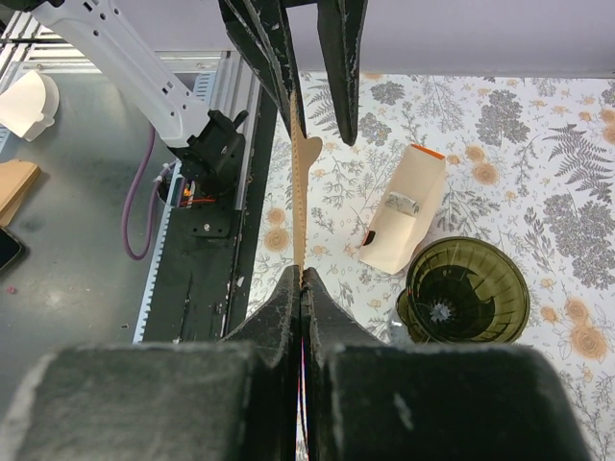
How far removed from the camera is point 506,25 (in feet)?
2.192

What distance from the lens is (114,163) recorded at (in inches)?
26.06

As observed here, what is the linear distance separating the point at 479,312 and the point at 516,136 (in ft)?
1.343

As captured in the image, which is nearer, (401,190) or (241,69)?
(401,190)

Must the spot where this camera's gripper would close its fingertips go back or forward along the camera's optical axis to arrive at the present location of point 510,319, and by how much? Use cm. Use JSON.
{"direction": "forward", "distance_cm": 17.9}

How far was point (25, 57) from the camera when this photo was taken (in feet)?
2.596

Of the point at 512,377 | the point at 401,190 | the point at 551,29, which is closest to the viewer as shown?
the point at 512,377

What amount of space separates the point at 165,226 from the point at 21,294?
9.36 inches

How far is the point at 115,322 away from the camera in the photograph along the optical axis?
545 mm

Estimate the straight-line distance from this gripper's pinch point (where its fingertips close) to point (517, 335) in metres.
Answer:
0.251

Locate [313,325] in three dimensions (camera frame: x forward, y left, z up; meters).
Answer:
(0.090, -0.002, -0.022)

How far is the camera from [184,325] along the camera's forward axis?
537 mm

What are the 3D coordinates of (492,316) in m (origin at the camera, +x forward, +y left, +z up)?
(0.352, -0.176, -0.080)

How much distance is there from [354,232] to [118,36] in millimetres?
391

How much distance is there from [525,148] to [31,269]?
82.8 centimetres

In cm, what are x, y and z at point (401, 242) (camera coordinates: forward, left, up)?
(57.1, -14.5, -1.6)

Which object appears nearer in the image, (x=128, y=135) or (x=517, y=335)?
(x=517, y=335)

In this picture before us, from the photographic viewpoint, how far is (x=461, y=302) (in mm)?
389

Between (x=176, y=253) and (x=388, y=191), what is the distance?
342mm

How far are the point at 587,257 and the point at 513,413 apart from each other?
64.9cm

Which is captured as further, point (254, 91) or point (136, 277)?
point (254, 91)

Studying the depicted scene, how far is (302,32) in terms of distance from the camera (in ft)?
2.303

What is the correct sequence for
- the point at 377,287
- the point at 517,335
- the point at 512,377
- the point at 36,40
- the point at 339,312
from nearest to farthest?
the point at 512,377, the point at 339,312, the point at 517,335, the point at 377,287, the point at 36,40

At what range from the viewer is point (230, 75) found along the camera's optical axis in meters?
0.736

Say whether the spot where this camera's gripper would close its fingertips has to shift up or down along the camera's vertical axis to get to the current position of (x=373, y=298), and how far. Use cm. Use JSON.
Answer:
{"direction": "down", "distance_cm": 7.8}

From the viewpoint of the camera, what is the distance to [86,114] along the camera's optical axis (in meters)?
0.715

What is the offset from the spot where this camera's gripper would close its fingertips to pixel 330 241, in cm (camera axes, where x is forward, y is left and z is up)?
(43.1, -3.9, 0.3)
